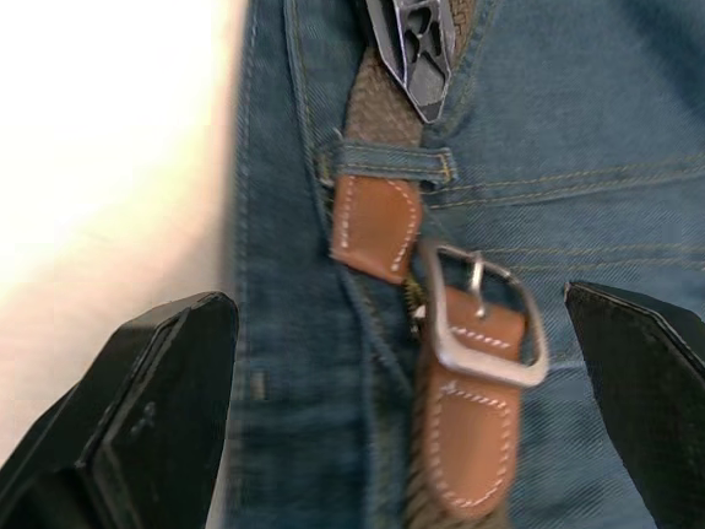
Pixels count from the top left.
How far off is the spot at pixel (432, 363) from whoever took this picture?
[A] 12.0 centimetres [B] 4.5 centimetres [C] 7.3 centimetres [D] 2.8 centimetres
A
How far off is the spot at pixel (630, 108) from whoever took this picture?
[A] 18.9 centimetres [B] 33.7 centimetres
A
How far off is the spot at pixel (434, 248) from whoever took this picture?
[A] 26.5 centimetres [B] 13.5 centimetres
B
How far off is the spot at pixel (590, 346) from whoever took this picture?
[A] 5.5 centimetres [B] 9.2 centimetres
B
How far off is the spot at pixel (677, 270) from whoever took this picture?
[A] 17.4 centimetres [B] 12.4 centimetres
A
